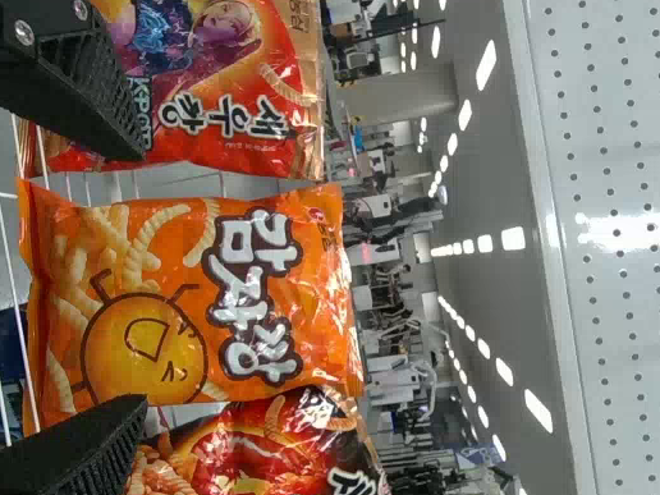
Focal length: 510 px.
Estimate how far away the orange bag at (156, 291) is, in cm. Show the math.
Physical span: about 21.8 cm
Endpoints: (28, 304), (349, 272)
Apparent span = sqrt((349 - 28)^2 + (304 - 272)^2) = 323 px
Distance from the camera = focal length * physical span / apparent span = 510 * 21.8 / 323 = 34.4 cm
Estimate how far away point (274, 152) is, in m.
0.378
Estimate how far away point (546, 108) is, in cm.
38.1
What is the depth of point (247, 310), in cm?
34.7
